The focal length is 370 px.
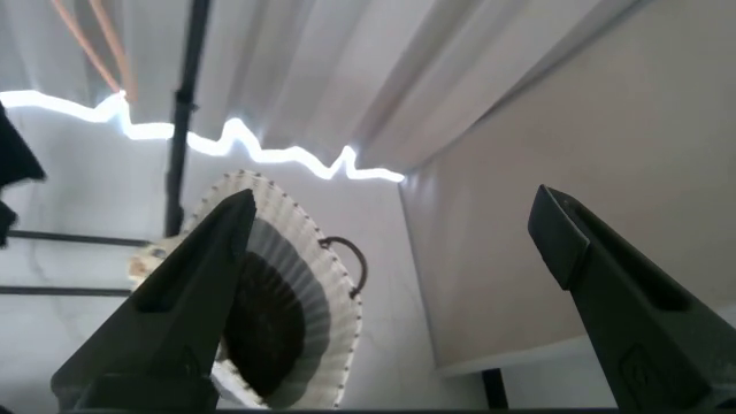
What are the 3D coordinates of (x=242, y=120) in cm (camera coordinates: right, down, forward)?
(-39.8, -28.0, 120.2)

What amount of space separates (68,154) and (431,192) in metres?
1.166

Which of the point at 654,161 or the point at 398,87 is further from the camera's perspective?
the point at 398,87

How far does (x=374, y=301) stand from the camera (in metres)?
1.325

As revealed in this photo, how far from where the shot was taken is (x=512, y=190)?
1.154 meters

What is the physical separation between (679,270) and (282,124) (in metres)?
1.113

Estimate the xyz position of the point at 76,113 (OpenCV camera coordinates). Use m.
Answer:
(-0.841, -0.272, 1.073)

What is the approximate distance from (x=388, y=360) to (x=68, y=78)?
1255mm

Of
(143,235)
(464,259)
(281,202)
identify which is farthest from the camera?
(464,259)

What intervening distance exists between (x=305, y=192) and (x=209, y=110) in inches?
16.52

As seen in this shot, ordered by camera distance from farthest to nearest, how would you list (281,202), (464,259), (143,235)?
(464,259) → (143,235) → (281,202)

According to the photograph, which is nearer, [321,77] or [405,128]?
[321,77]

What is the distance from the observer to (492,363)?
3.577 ft

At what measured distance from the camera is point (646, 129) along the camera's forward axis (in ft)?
2.907

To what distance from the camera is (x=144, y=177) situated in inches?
43.36

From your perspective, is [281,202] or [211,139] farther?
[211,139]

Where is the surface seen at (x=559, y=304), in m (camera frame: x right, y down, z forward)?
(0.509, 0.256, 0.975)

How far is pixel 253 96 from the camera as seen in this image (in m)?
1.112

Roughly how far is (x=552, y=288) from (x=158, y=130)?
49.20 inches

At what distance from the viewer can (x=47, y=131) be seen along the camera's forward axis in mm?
1023

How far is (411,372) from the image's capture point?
127.2 centimetres

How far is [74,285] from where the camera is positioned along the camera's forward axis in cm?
91.8

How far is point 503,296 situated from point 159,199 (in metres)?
1.066
